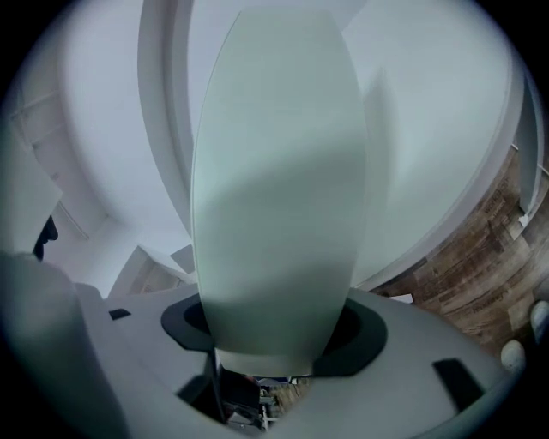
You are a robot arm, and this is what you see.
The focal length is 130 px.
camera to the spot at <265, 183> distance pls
2 in.
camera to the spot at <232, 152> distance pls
2 in.
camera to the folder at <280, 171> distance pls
2 in.
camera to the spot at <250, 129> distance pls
2 in.
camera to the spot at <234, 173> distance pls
2 in.
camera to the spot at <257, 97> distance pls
2 in.
